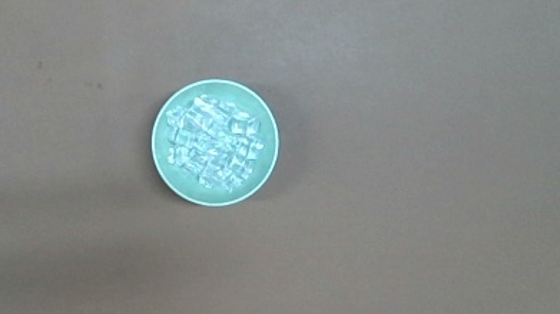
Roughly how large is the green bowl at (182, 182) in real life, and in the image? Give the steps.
True size ≈ 13.8 cm
Opposite edges: (215, 79), (215, 205)
Size in pixels = 205 - 79 = 126 px
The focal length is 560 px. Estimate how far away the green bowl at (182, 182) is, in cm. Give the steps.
Depth = focal length * true size / size in pixels = 560 * 13.8 / 126 = 61.3 cm
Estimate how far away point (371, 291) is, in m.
0.663
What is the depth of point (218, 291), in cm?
66.0
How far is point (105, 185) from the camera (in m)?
0.643
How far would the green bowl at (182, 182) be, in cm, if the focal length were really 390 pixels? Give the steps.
Depth = focal length * true size / size in pixels = 390 * 13.8 / 126 = 42.7 cm
